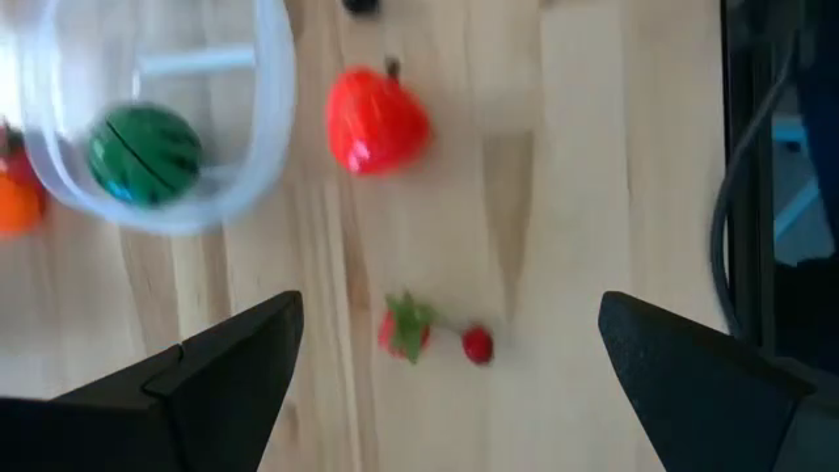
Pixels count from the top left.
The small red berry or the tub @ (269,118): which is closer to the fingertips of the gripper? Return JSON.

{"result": "small red berry"}

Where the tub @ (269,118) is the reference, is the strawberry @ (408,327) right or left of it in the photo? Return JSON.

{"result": "right"}

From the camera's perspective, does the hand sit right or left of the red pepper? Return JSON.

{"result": "right"}

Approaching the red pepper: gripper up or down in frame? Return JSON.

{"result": "up"}

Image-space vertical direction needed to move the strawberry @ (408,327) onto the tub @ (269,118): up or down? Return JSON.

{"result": "up"}

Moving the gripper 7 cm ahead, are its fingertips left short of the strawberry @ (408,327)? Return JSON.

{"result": true}

